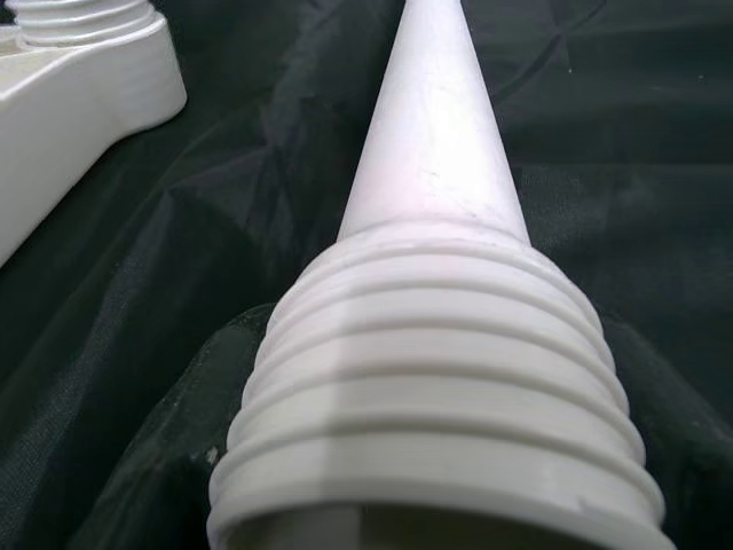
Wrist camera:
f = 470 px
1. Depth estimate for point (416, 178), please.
0.090m.
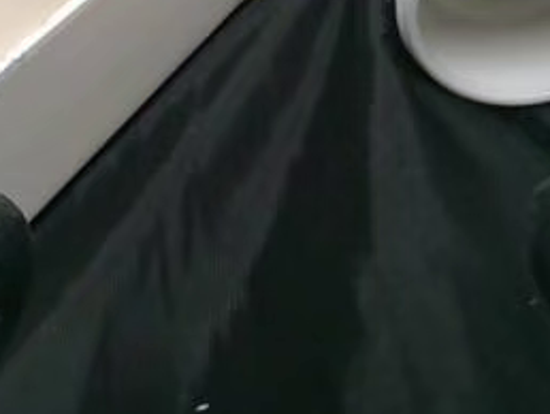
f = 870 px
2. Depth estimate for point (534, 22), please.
0.201m.
